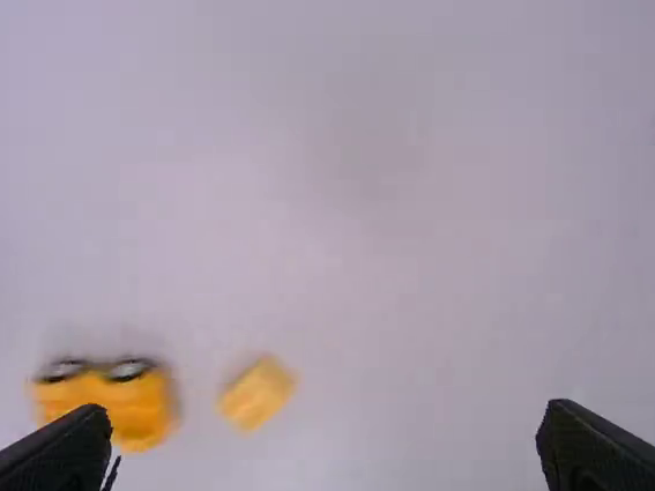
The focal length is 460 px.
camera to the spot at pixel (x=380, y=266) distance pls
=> 0.293 m.
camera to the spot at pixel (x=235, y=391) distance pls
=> 0.306 m.
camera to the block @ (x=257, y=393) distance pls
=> 0.304 m.
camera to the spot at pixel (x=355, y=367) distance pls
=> 0.316 m.
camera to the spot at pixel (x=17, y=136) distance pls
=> 0.283 m.
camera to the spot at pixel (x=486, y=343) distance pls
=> 0.304 m.
